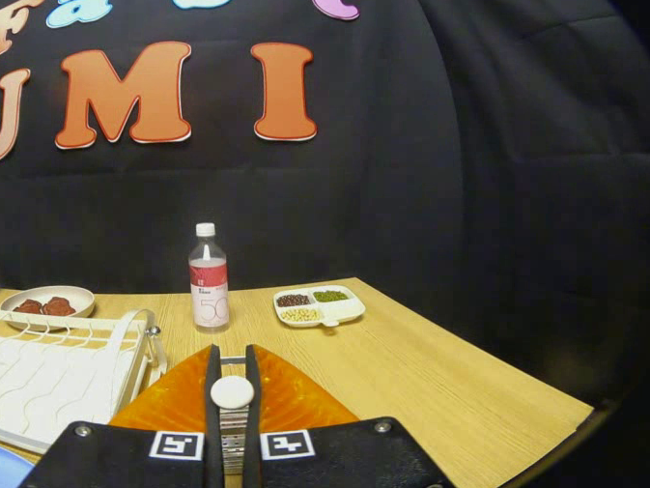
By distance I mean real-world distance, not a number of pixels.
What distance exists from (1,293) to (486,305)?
4.003 ft

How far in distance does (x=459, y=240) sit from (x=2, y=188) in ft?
3.984

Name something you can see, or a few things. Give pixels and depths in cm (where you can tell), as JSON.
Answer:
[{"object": "light wooden table", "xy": [453, 399], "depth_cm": 27.9}, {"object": "ribbed orange plastic plate", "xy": [297, 404], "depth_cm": 9.3}, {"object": "empty white wire dish rack", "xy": [9, 366]}, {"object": "white spoon", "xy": [232, 391]}, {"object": "clear plastic bottle", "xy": [210, 278]}]

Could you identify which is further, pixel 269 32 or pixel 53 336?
pixel 269 32

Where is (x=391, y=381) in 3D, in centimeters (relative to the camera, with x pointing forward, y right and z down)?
(32.9, 8.7, 17.8)

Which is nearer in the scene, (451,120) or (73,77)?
(73,77)

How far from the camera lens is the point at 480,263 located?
2.542 feet

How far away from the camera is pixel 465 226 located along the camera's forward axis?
796mm

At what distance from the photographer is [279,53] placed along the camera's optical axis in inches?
24.79

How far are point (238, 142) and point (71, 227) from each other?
463 mm

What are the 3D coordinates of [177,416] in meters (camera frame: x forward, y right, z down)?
(0.075, -0.039, 0.062)

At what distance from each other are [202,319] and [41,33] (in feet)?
3.187

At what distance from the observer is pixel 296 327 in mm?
484

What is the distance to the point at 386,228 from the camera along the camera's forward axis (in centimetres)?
79.0

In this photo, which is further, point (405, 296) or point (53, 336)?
point (405, 296)

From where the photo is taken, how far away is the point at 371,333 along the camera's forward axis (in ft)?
1.511

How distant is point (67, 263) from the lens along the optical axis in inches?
22.64

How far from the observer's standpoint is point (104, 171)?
564 mm
